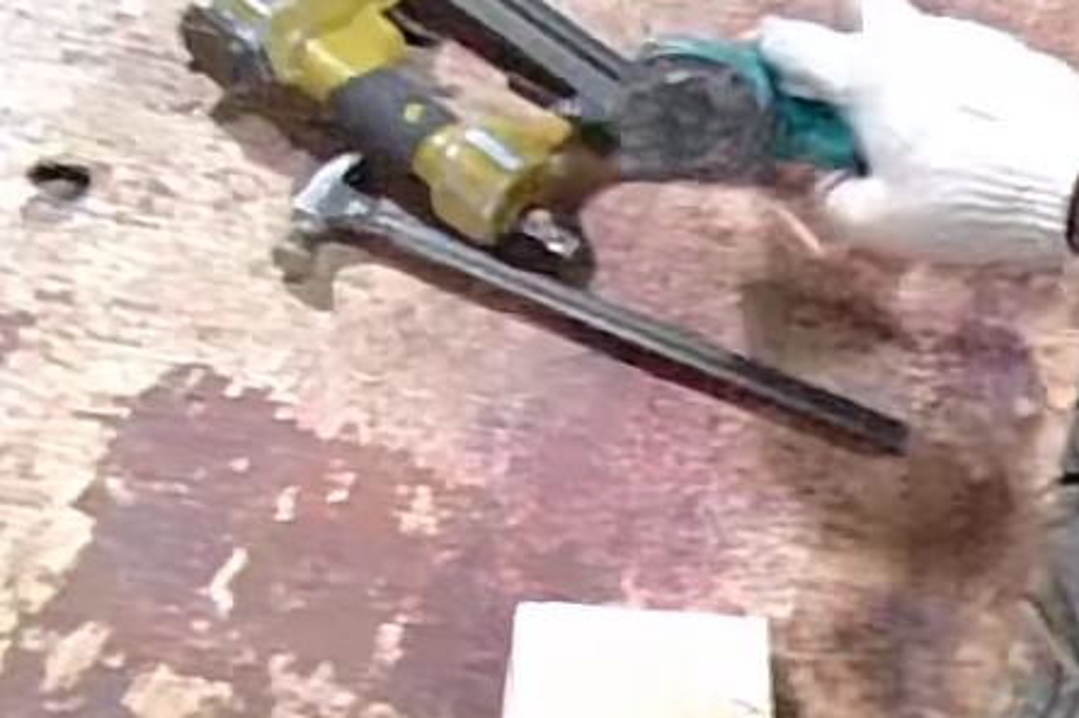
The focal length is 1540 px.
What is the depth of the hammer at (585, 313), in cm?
70.0
